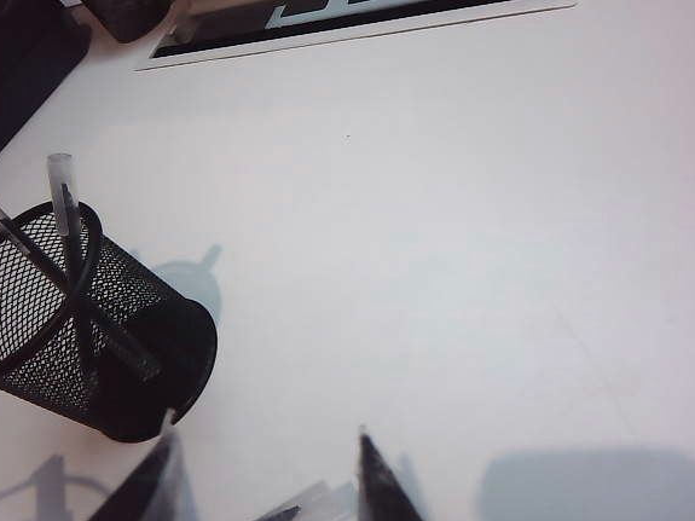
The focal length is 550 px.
Question: how far r the fingers from the pen container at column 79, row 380
Answer: 18 cm.

